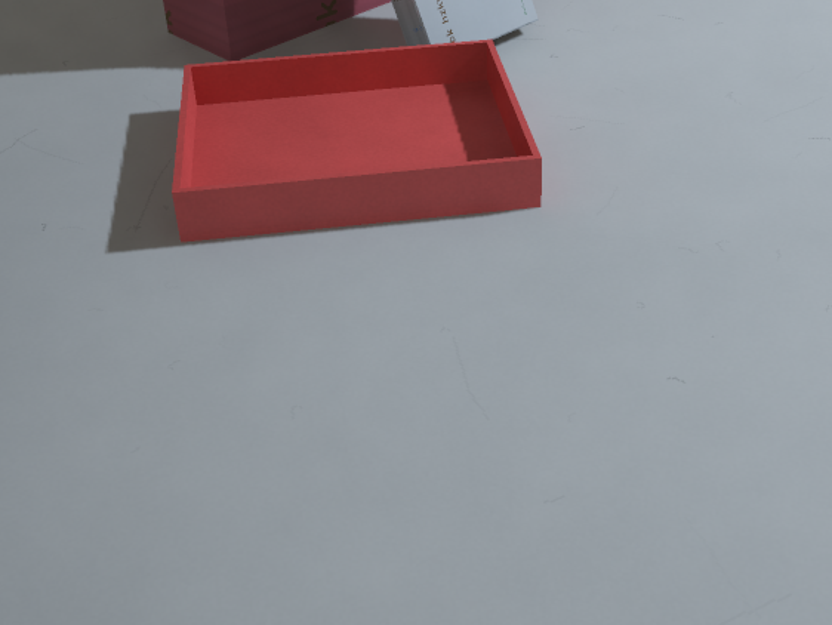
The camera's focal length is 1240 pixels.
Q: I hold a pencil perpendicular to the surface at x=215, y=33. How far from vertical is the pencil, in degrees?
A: 90
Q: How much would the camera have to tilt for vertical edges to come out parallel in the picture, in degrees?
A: 36
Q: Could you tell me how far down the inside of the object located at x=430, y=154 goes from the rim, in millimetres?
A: 11
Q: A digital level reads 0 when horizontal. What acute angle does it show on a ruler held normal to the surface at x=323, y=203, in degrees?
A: 0
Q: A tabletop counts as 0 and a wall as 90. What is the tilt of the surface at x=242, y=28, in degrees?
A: 90
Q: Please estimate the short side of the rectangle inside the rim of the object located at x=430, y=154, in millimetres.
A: 62
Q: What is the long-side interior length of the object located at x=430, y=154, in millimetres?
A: 75
